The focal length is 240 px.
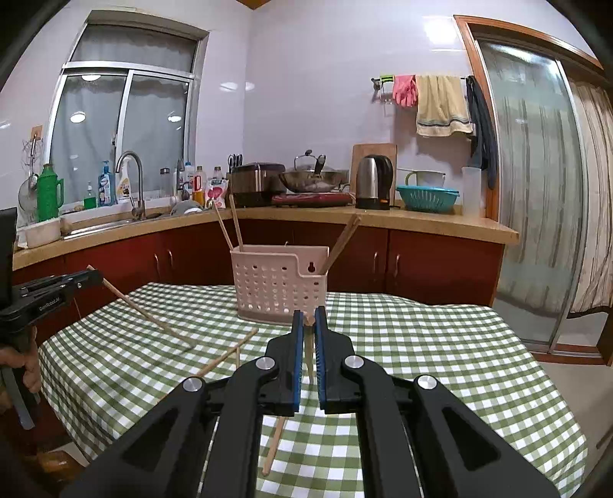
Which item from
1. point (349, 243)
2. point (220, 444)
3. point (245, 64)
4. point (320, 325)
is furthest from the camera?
point (245, 64)

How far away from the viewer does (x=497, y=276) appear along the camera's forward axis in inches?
21.00

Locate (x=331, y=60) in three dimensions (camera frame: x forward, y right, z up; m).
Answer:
(1.134, 0.152, 1.304)

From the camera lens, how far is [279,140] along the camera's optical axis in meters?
1.51

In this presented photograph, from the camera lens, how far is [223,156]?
1.58 meters

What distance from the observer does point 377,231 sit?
716mm

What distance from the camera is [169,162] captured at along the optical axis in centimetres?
138.7

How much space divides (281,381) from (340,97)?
1534 millimetres

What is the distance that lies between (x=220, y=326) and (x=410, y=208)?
0.89 m

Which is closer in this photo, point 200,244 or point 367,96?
point 200,244

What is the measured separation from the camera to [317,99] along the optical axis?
4.183ft

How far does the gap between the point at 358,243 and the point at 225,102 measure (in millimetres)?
1592

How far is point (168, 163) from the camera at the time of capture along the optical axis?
1380 millimetres

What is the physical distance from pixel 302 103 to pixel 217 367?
1590 mm

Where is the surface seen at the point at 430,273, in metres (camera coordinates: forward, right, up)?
(0.652, 0.374, -0.047)

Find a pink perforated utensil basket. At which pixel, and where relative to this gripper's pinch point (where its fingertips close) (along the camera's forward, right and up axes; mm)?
(279,284), offset (300, -55, -11)

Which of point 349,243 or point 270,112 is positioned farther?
point 270,112

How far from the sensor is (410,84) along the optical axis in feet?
2.82
